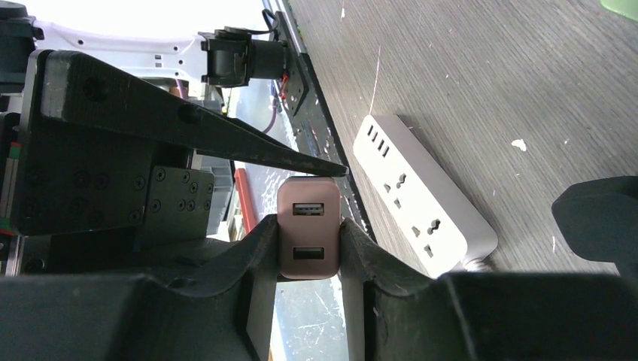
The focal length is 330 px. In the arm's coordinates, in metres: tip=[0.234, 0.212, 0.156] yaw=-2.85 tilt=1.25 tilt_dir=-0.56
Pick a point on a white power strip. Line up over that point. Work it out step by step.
White power strip: pixel (425, 199)
Going straight down, the gripper lands at: (511, 203)
Gap right in the picture ~ -0.050 m
Gap up in the picture ~ -0.001 m
Picture right, in the arm's axes = (cos(yaw), sin(yaw)) = (cos(-2.85), sin(-2.85)) = (-0.958, -0.287)
Picture up, in the arm's axes = (-sin(yaw), cos(yaw)) = (0.287, -0.958)
Move = gap right * picture right + gap up * picture up = -0.050 * (-0.958, -0.287) + (-0.001) * (0.287, -0.958) = (0.048, 0.015) m
Target = tip + move = (0.234, 0.212) + (0.048, 0.015) = (0.282, 0.227) m
Length of the move = sqrt(0.048**2 + 0.015**2) = 0.050 m
Lined up to begin with (within 0.02 m)? 0.050 >= 0.02, so no
